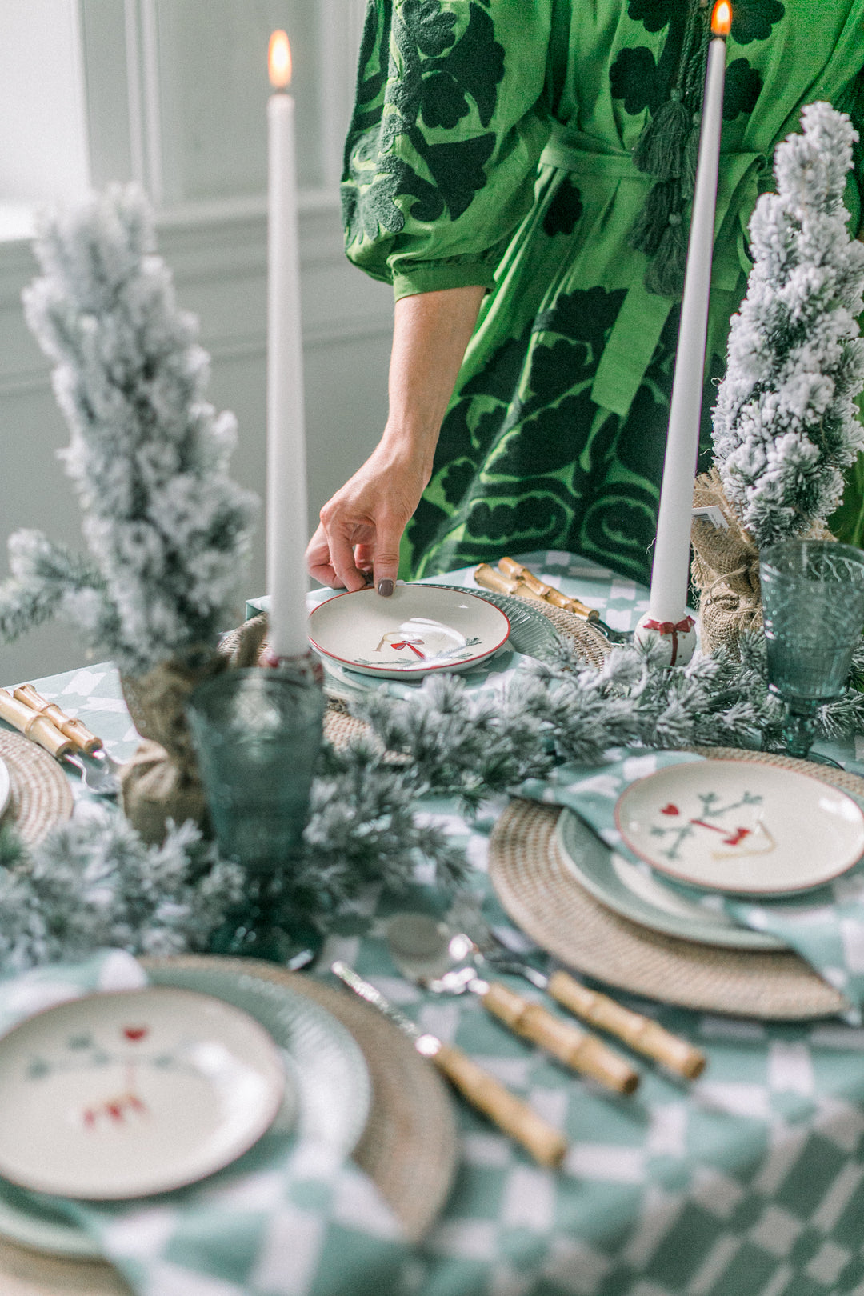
**From the bamboo handled knife seen at x=468, y=1080, how far is the silver spoon seen at x=499, y=999?**
I'd say 6.0cm.

**From the white taper candle seen at x=282, y=374, how far is the spot at x=122, y=443?**
I'd say 10.0cm.

**From the spot at x=637, y=682, how far is the spot at x=639, y=831?**
I'd say 16.8cm.

**How far away does the bamboo handled knife seen at x=468, y=1080 sit from the point where this was shot?**
89.0cm, roughly.

